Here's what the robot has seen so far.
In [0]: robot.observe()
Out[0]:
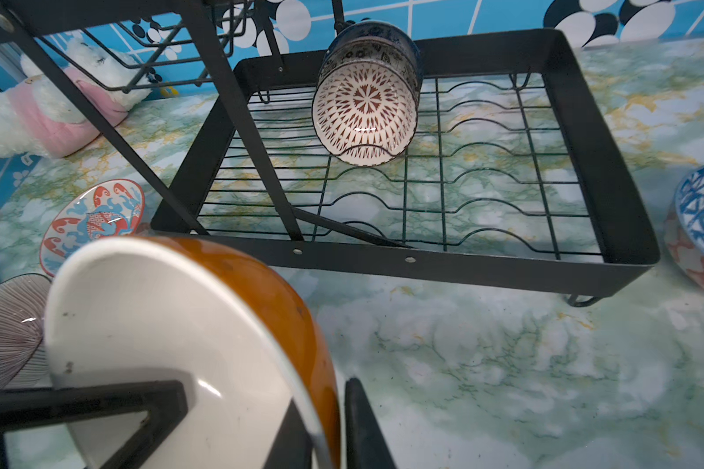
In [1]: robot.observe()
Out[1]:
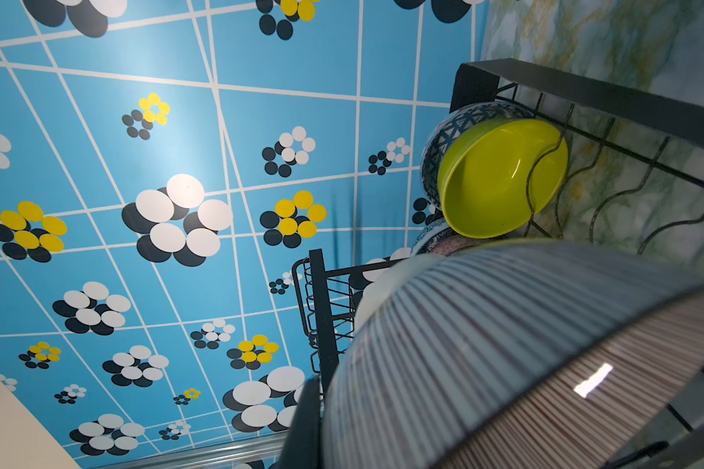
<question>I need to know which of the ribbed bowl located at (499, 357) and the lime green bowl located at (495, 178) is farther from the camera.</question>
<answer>lime green bowl</answer>
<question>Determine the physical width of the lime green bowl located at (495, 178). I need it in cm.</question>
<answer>11.4</answer>
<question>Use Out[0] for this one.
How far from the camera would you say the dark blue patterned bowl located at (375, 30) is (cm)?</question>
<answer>31.4</answer>
